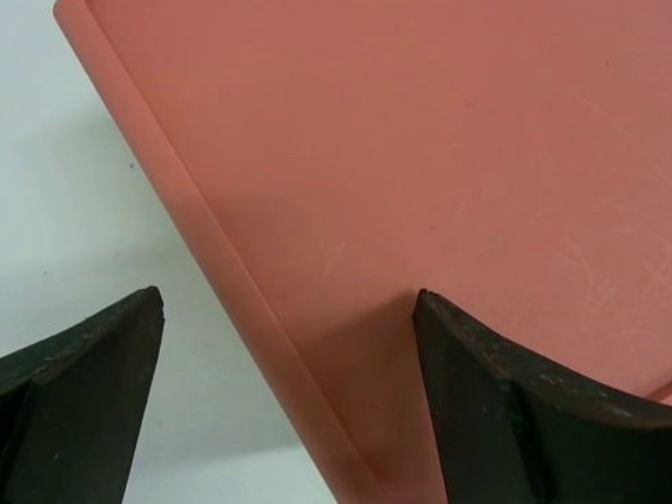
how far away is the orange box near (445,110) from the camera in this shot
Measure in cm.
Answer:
14.9 centimetres.
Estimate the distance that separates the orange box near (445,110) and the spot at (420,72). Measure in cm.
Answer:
1.3 centimetres.
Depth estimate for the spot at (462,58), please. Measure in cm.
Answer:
15.0 centimetres.
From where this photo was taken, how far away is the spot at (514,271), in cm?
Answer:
14.7 centimetres.
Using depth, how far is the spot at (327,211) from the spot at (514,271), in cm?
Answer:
5.3 centimetres.
